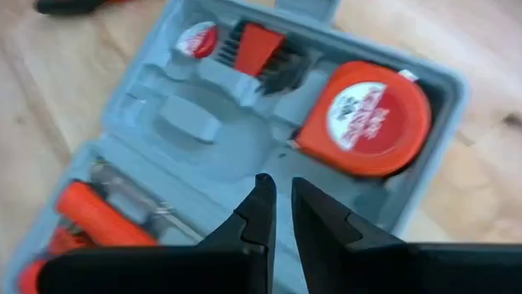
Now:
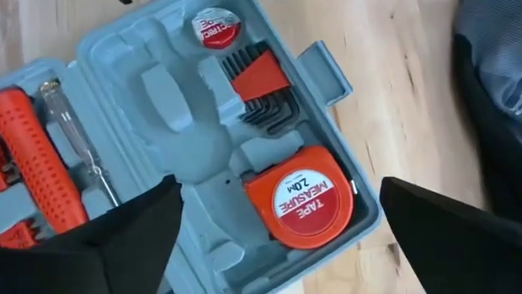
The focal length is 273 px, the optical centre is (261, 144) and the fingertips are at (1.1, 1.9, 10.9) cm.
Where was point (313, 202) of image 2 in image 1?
[377, 113]
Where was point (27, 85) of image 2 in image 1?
[80, 173]
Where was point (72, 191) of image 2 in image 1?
[150, 242]
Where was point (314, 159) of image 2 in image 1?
[347, 75]
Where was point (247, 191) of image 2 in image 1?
[302, 147]
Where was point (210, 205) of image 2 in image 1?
[282, 187]
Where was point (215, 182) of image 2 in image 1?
[270, 163]
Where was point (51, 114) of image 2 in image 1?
[107, 186]
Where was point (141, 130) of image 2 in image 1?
[182, 158]
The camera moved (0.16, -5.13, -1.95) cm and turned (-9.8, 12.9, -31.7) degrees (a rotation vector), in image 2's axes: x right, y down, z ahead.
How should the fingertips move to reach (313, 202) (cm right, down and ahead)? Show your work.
In image 1: (377, 113)
Lens distortion: small
Without the rotation = (377, 113) rotated by (9.8, -12.9, 31.7) degrees = (325, 117)
Shift in y = 117 - 202 = -85 px
Pixels from centre = 117 - 144 = -27 px
Depth = (focal length * move down - pixels from centre * move ahead) / shift = (273 * (-5.13) - (-27) * (-1.95)) / (-85) = (-1400.49 - 52.65) / (-85) = -1453.14 / (-85) = 17.1 cm
Right of the camera = (x - centre x) * depth / focal length = (313 - 261) * 17.1 / 273 = 3.3 cm
Down from the camera = (y - centre y) * depth / focal length = (202 - 144) * 17.1 / 273 = 3.6 cm
Offset = (right, down, depth) - fingertips = (3.3, 3.6, 17.1) - (1.1, 1.9, 10.9) = (2.2, 1.7, 6.2) cm
Between the fingers? no
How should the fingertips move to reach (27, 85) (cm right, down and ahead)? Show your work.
In image 1: (80, 173)
Lens distortion: small
Without the rotation = (80, 173) rotated by (9.8, -12.9, 31.7) degrees = (-1, -14)
Shift in y = -14 - 85 = -99 px
Pixels from centre = -14 - 144 = -158 px
Depth = (focal length * move down - pixels from centre * move ahead) / shift = (273 * (-5.13) - (-158) * (-1.95)) / (-99) = (-1400.49 - 308.1) / (-99) = -1708.59 / (-99) = 17.3 cm
Right of the camera ~ -15.0 cm
Down from the camera ~ -3.8 cm
Offset = (right, down, depth) - fingertips = (-15.0, -3.8, 17.3) - (1.1, 1.9, 10.9) = (-16.1, -5.7, 6.4) cm
Between the fingers? no
